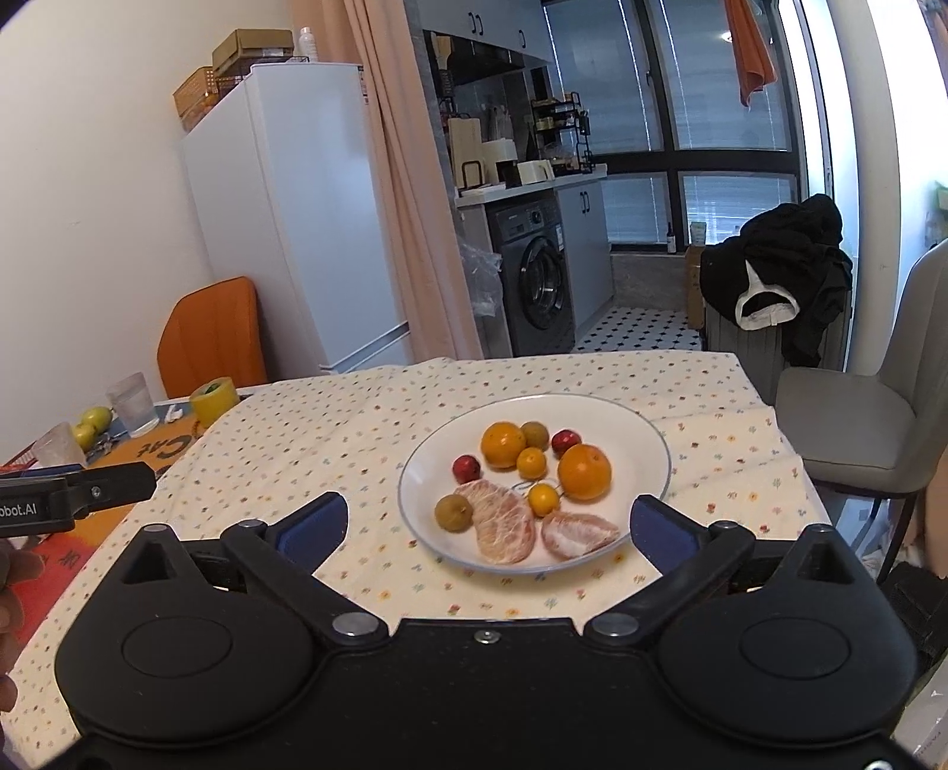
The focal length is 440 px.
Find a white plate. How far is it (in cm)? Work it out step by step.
Pixel: (637, 450)
Edge pixels: (401, 511), (670, 457)
Size in the image = sqrt((670 - 401)^2 + (511 - 457)^2) = 274 px
True size: about 20.2 cm
Depth = focal length * true size / size in the image = 440 * 20.2 / 274 = 32.4 cm
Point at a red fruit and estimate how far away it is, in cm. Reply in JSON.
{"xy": [466, 469], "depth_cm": 36.6}
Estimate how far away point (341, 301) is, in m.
1.16
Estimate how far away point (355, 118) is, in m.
1.07
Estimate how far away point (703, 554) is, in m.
0.07
